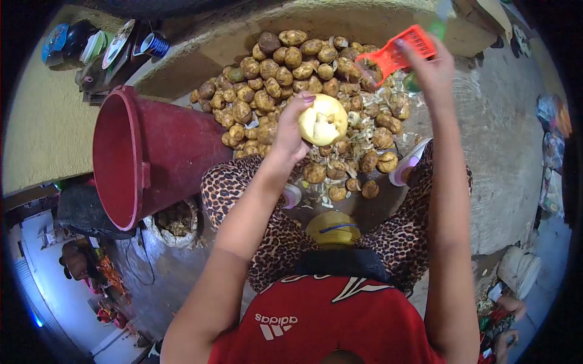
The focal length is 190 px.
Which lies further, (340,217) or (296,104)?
(340,217)

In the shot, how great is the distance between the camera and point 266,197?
30.6cm

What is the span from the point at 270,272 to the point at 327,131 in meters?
0.31

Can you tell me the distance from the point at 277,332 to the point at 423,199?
32.7 cm

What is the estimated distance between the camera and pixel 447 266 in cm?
17.6

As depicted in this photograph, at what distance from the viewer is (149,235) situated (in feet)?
3.47

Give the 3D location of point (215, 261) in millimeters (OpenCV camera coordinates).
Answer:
(-123, 132, 268)

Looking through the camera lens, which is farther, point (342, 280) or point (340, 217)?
point (340, 217)

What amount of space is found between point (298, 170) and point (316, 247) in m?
0.39

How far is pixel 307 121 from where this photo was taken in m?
0.25

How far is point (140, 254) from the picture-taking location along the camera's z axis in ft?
3.67

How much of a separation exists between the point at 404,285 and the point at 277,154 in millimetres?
379

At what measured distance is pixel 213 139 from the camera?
2.160ft

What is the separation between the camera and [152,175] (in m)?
0.37

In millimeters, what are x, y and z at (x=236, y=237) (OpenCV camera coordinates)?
(-89, 93, 293)

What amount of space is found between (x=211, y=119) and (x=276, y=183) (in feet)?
1.80

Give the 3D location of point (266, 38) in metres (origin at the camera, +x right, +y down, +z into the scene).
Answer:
(-0.075, -0.444, 0.456)

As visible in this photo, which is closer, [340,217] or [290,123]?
[290,123]

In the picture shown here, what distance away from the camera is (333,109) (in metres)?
0.24

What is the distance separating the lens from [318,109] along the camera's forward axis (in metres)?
0.24

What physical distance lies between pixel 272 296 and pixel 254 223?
0.406 ft
